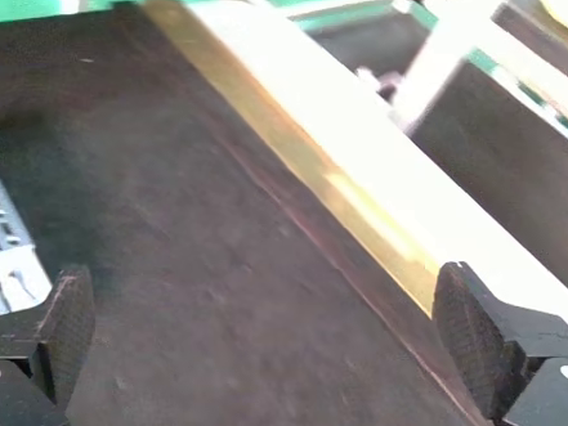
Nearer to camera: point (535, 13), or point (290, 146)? Point (290, 146)
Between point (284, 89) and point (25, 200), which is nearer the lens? Point (25, 200)
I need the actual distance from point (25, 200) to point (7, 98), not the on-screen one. 78 mm
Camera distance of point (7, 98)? 324 mm
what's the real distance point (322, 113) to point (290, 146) 86 mm
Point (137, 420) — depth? 241 mm
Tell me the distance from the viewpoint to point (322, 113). 488 mm
